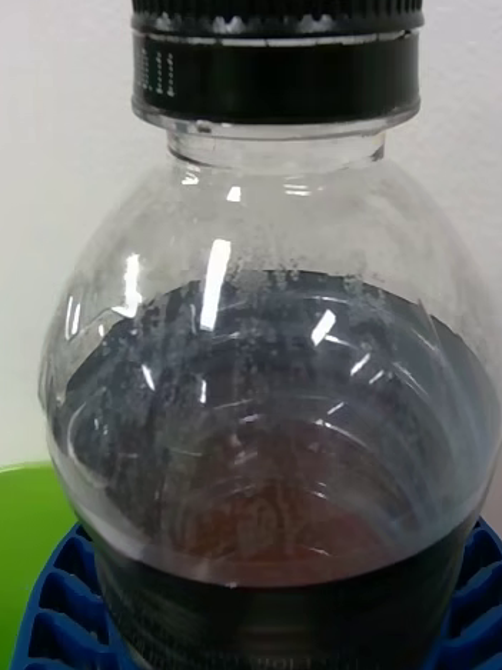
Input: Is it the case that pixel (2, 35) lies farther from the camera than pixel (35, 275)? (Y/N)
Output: N
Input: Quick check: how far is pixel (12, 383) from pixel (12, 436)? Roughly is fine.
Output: 48 millimetres
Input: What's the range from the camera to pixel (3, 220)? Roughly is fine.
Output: 277 millimetres
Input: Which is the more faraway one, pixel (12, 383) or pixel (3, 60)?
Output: pixel (12, 383)
